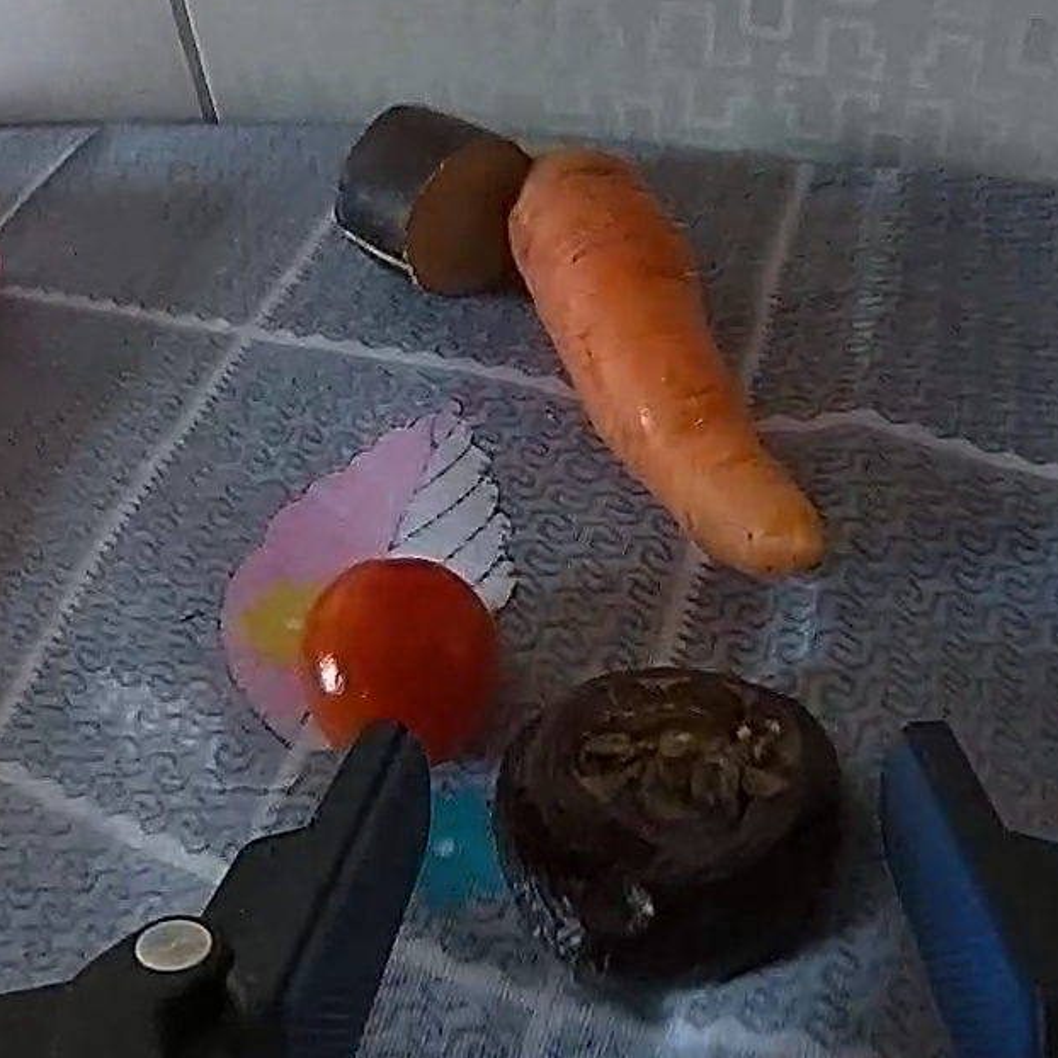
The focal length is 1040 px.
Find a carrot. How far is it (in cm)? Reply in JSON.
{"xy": [604, 262], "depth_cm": 17.8}
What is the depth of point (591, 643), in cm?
15.7
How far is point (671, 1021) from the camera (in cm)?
11.7
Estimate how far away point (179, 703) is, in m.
0.15
